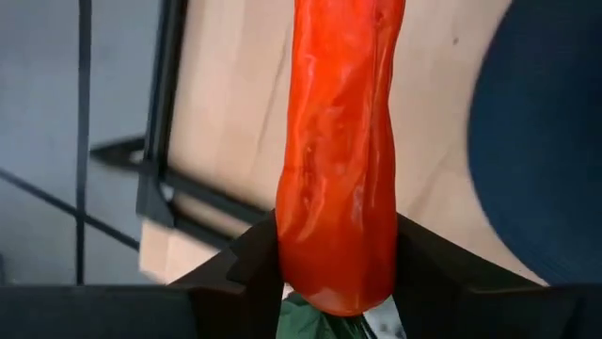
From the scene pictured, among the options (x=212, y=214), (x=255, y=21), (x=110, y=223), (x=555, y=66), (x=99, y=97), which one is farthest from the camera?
(x=110, y=223)

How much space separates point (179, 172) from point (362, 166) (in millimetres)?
346

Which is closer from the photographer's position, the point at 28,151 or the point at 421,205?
the point at 421,205

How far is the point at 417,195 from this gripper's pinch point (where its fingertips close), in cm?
21.7

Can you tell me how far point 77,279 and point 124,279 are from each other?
408 mm

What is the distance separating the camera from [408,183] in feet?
0.98

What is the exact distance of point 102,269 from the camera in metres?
1.83

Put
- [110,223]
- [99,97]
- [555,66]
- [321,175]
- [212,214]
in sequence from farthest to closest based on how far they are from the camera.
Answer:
[110,223], [99,97], [212,214], [555,66], [321,175]

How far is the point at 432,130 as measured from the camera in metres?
0.28

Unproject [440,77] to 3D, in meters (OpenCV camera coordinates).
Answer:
(0.121, -0.083, 0.267)

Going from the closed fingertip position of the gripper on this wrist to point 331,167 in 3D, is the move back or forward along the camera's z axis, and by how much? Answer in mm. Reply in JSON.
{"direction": "back", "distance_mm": 33}

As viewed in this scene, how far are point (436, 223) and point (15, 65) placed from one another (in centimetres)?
214.4

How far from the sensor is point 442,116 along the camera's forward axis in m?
0.28

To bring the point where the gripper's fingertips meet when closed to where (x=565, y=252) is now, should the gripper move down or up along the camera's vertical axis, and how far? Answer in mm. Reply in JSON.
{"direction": "down", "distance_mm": 53}

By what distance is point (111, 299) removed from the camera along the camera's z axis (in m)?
0.04

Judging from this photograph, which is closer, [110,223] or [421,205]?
[421,205]

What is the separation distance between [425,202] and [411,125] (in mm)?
78

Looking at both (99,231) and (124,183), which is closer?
(124,183)

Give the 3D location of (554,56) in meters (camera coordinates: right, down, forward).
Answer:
(0.196, -0.090, 0.235)

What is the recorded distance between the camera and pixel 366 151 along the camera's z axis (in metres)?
0.07

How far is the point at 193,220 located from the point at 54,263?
2.22 metres

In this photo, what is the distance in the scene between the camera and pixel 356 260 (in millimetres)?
76

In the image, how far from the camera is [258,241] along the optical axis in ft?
0.26

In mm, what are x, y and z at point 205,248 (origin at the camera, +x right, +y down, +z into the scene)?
(-123, 95, 384)

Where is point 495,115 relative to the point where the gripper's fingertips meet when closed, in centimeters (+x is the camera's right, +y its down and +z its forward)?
(15.4, -6.8, 14.9)

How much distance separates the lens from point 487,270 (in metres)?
0.06

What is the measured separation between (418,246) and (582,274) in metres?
0.31
